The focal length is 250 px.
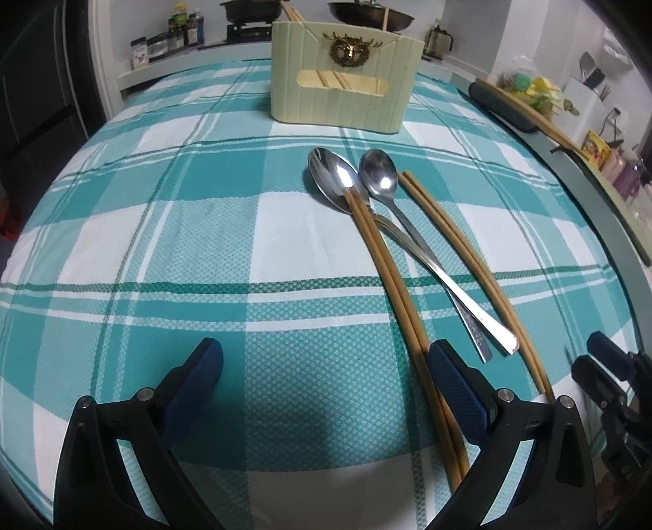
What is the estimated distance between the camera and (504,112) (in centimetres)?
37.9

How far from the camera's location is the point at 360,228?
16.3 centimetres

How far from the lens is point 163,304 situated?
12.2cm

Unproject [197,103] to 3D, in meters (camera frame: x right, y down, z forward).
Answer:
(-0.198, -0.261, 0.293)

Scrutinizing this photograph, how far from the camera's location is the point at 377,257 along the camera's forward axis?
0.151m

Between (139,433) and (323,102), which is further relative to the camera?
(323,102)

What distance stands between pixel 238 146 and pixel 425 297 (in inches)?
8.36

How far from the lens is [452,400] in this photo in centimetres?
8.1

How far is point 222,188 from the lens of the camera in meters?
0.179

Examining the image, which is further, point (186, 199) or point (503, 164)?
point (503, 164)

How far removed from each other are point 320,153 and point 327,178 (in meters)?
0.025

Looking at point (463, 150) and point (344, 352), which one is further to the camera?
point (463, 150)

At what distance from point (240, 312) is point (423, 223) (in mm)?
142

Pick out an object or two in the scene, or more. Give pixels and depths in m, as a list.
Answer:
- pale green utensil holder (344, 78): 0.203 m
- teal-checked tabletop (163, 228): 0.152 m

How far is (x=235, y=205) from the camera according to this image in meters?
0.169

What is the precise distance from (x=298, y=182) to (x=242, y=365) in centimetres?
14.0

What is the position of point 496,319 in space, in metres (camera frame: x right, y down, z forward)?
(0.114, 0.032, 0.137)

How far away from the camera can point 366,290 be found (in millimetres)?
140
